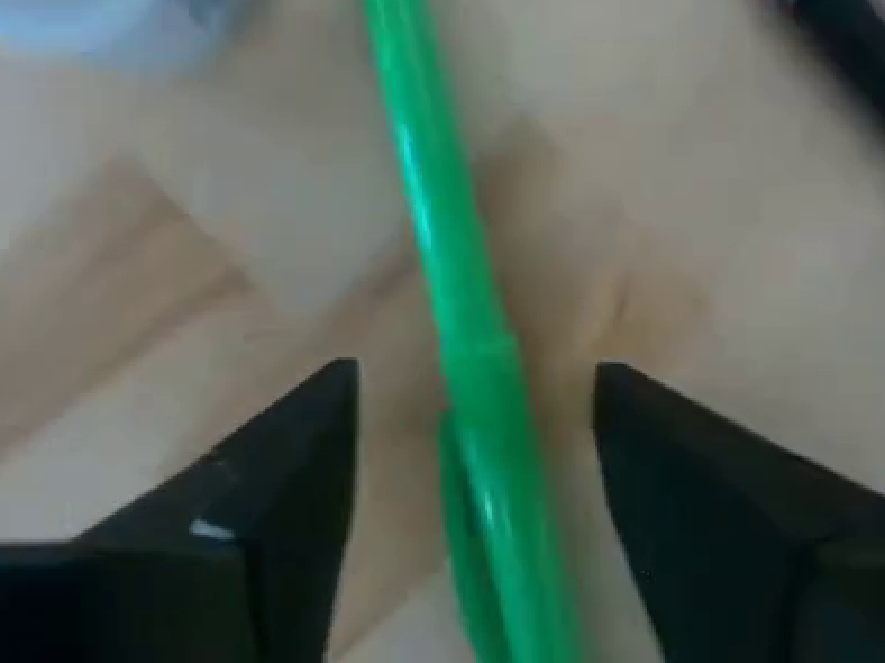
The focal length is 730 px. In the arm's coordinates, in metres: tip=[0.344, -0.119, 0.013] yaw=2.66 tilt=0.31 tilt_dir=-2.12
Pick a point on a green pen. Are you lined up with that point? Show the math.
Green pen: at (506, 560)
Where the gripper would land: (477, 394)
Offset right in the picture: about 0.004 m
Offset up in the picture: about -0.022 m
Picture right, in the arm's axes = (cos(yaw), sin(yaw)) = (cos(2.66), sin(2.66)) = (-0.886, 0.463)
Picture up, in the arm's axes = (-sin(yaw), cos(yaw)) = (-0.463, -0.886)
Move = offset right * picture right + offset up * picture up = 0.004 * (-0.886, 0.463) + (-0.022) * (-0.463, -0.886) = (0.007, 0.021) m
New position = tip + move = (0.344, -0.119) + (0.007, 0.021) = (0.351, -0.098) m
Distance to move = sqrt(0.007^2 + 0.021^2) = 0.022 m
Lined up (within 0.02 m)? 0.022 >= 0.02, so no
